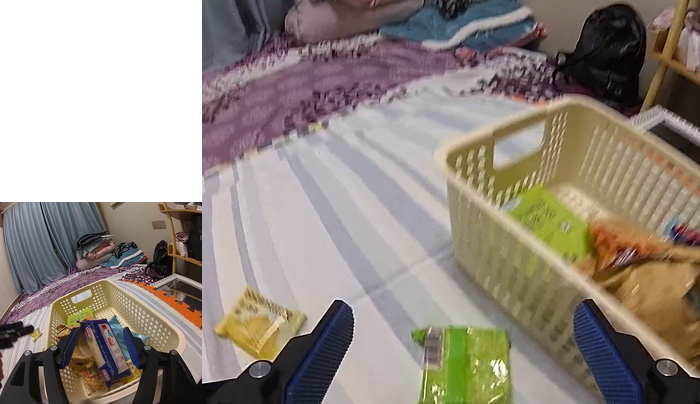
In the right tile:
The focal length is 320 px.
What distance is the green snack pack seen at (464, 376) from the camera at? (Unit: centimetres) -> 17.3 centimetres or so.
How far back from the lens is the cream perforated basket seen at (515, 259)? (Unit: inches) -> The cream perforated basket seen at (515, 259) sits about 7.2 inches away.
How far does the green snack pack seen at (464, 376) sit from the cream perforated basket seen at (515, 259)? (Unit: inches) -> roughly 3.2 inches
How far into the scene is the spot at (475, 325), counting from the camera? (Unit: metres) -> The camera is 0.226 metres from the spot at (475, 325).
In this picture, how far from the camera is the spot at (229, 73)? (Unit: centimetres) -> 92.1 centimetres from the camera.
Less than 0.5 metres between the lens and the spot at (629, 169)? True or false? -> true
